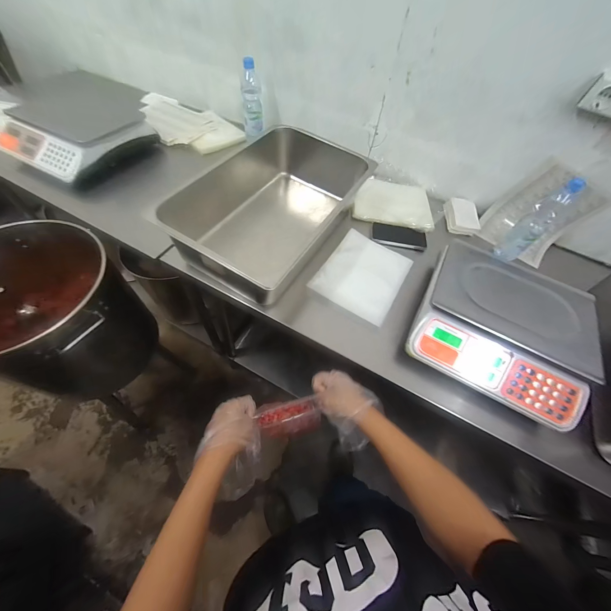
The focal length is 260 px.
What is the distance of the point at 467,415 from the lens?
21.08 inches

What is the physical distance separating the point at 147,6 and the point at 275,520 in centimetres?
174.9

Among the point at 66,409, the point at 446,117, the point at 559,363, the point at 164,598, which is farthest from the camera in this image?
the point at 66,409

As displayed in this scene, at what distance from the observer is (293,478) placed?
1.093 meters

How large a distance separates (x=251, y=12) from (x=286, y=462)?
4.988 ft

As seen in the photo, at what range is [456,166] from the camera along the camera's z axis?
2.606 feet

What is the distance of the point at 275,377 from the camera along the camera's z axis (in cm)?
122.9

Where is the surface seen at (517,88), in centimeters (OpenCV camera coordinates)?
(48.6, -49.7, 60.5)

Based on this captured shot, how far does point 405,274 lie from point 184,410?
46.39 inches

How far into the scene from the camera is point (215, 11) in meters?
0.733

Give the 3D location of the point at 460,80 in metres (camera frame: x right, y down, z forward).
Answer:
(0.379, -0.550, 0.645)

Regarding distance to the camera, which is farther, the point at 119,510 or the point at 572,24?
the point at 119,510

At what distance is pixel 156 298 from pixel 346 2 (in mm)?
1221

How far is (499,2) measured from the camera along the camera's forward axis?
51.3cm

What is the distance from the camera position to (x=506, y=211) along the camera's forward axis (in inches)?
31.81

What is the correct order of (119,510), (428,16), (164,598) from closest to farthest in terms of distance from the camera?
(164,598)
(428,16)
(119,510)

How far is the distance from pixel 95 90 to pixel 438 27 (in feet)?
4.294

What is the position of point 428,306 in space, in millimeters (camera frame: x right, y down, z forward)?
(252, 2, 542)

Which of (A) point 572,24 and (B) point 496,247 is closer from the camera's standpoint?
(A) point 572,24

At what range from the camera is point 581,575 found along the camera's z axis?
81.6 cm

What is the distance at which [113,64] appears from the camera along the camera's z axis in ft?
3.158

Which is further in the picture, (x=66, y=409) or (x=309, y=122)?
(x=66, y=409)

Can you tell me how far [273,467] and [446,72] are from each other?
1436 millimetres
